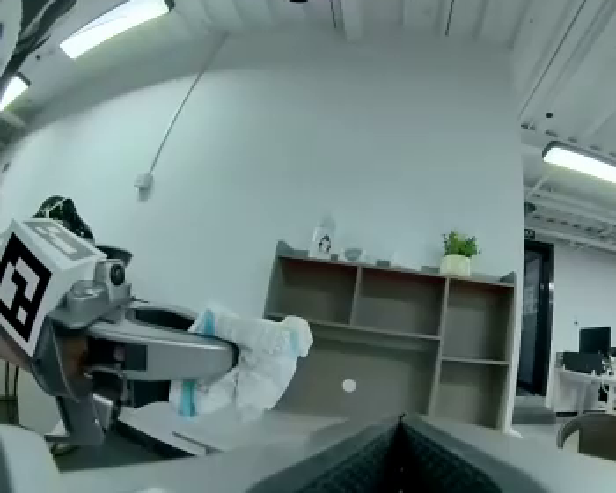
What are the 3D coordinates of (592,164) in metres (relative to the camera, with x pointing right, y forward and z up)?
(2.056, 1.224, 0.737)

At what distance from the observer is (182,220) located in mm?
1352

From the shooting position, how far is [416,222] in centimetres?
101.4

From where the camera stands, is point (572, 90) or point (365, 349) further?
point (572, 90)

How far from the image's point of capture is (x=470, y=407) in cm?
74.1

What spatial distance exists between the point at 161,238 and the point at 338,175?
0.932 m

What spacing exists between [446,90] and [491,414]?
1569 millimetres

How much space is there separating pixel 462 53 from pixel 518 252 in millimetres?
1297

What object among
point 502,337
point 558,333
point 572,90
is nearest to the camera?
point 502,337

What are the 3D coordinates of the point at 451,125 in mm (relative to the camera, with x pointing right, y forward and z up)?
(653, 1113, 615)

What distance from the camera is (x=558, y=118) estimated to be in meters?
1.459

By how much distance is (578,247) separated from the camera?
107.92 inches

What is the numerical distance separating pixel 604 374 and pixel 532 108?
2936mm

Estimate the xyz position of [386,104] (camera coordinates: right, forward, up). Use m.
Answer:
(0.353, 1.239, 0.729)

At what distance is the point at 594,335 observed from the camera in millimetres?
1817

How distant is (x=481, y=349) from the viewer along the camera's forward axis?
0.795 m

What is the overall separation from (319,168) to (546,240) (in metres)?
3.977

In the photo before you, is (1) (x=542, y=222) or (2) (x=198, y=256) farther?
(1) (x=542, y=222)

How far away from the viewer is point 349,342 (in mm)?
955

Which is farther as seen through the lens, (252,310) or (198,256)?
(198,256)

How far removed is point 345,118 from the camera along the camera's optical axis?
126.8 centimetres

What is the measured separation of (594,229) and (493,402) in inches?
162.27

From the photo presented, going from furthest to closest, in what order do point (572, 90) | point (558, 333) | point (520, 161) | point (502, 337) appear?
1. point (558, 333)
2. point (572, 90)
3. point (520, 161)
4. point (502, 337)
